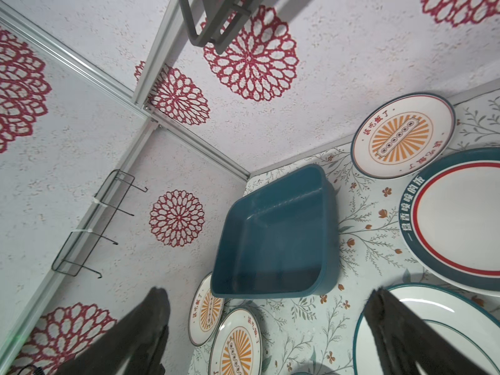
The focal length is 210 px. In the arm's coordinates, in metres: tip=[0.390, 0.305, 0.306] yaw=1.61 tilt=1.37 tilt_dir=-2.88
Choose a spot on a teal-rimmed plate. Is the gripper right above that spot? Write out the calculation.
Teal-rimmed plate: at (463, 323)
Going straight down, the gripper lands at: (462, 366)
Gap right in the picture ~ 0.022 m
Gap up in the picture ~ 0.034 m
Picture right, in the arm's axes = (cos(yaw), sin(yaw)) = (cos(1.61), sin(1.61)) = (-0.039, 0.999)
Picture up, in the arm's axes = (-sin(yaw), cos(yaw)) = (-0.999, -0.039)
Move = gap right * picture right + gap up * picture up = 0.022 * (-0.039, 0.999) + 0.034 * (-0.999, -0.039) = (-0.035, 0.021) m
Goal = tip + move = (0.390, 0.305) + (-0.035, 0.021) = (0.355, 0.326) m
Distance to move = sqrt((-0.035)**2 + 0.021**2) = 0.041 m
Lined up (within 0.02 m)? 0.041 >= 0.02, so no
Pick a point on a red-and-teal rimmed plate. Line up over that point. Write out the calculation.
Red-and-teal rimmed plate: at (486, 214)
Going straight down, the gripper lands at: (462, 366)
Gap right in the picture ~ 0.106 m
Gap up in the picture ~ 0.131 m
Picture right, in the arm's axes = (cos(yaw), sin(yaw)) = (cos(1.61), sin(1.61)) = (-0.039, 0.999)
Picture up, in the arm's axes = (-sin(yaw), cos(yaw)) = (-0.999, -0.039)
Move = gap right * picture right + gap up * picture up = 0.106 * (-0.039, 0.999) + 0.131 * (-0.999, -0.039) = (-0.135, 0.101) m
Goal = tip + move = (0.390, 0.305) + (-0.135, 0.101) = (0.255, 0.406) m
Distance to move = sqrt((-0.135)**2 + 0.101**2) = 0.169 m
Already lined up (within 0.02 m)? 0.169 >= 0.02, so no
